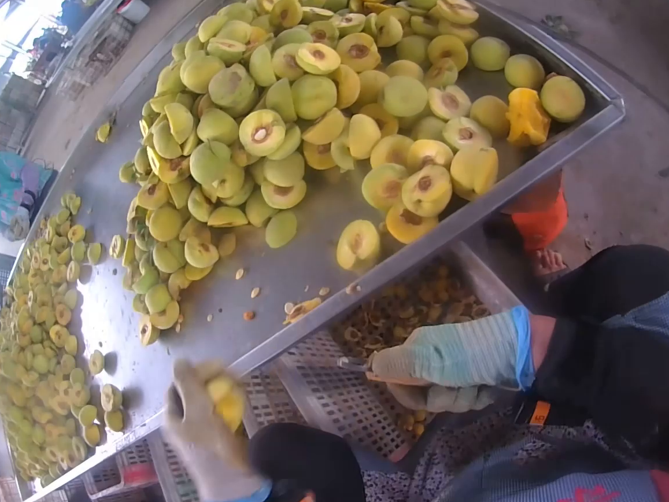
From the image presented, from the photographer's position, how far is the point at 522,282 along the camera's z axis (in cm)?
73.8

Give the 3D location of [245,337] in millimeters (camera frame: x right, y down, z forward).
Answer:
(-132, 125, 500)

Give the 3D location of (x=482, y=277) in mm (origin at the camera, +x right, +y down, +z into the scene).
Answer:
(206, 33, 465)

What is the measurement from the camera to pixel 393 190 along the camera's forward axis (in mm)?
414

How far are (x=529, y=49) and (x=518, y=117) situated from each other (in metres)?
0.152

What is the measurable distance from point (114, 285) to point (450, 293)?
0.798 meters

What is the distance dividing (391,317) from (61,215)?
1.199 m

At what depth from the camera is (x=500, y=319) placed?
0.842ft

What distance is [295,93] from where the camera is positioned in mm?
418

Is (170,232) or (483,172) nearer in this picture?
(483,172)

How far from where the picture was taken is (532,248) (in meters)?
0.680

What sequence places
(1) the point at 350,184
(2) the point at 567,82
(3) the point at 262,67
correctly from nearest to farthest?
(2) the point at 567,82 → (3) the point at 262,67 → (1) the point at 350,184

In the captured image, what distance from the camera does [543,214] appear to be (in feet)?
1.762

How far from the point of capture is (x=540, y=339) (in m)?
0.232

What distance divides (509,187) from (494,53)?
24.1 cm

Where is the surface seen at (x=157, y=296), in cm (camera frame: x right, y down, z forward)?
(-31.8, 7.5, 57.8)

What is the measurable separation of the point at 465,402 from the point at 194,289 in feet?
1.596

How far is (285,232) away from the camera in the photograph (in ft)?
1.699

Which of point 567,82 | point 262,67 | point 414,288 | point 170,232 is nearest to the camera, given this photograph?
point 567,82

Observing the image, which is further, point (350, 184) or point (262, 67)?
point (350, 184)

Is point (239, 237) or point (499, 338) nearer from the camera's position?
point (499, 338)

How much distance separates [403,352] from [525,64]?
40.2 cm

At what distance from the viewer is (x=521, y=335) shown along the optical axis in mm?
237
